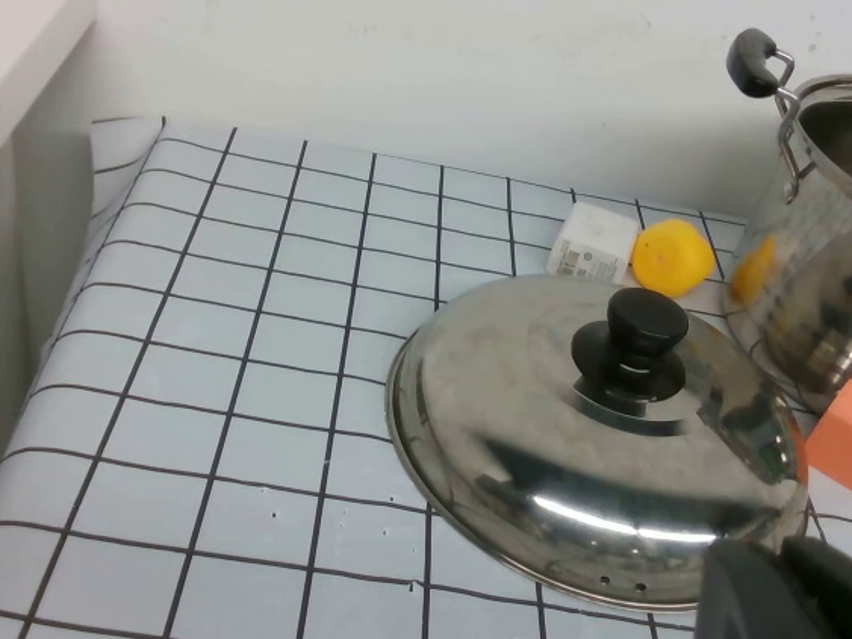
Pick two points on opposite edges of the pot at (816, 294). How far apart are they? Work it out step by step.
Physical size ≈ 21.4 cm
Edge pixels: (814, 79), (814, 409)
Apparent size = 409 − 79 = 330 px
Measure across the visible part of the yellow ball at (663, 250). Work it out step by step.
Physical size ≈ 5.0 cm
Edge pixels: (646, 228), (692, 286)
Apparent size = √((692 − 646)² + (286 − 228)²) = 74 px
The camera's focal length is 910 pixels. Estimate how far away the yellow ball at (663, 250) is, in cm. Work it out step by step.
Depth = focal length × physical size / apparent size = 910 × 5.0 / 74 = 61.5 cm
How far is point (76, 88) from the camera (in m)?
0.686
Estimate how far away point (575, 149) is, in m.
0.715
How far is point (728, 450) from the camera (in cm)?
43.4
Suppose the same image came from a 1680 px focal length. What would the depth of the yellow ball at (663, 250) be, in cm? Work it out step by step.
Depth = focal length × physical size / apparent size = 1680 × 5.0 / 74 = 113.5 cm
